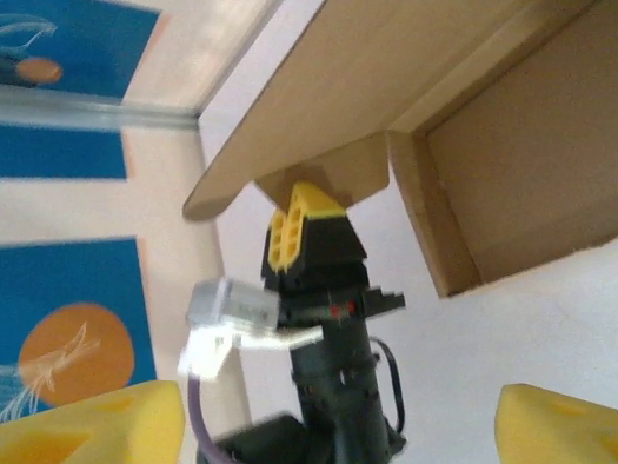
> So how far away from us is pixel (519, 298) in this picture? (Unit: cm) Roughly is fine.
~36 centimeters
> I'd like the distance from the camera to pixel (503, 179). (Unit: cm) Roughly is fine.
~37 centimeters
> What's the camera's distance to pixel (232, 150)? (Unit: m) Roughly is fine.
~0.24 meters
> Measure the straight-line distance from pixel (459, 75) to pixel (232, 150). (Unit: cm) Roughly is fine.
~20 centimeters
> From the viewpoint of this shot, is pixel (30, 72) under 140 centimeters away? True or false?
true
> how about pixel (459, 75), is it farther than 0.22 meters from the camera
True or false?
true
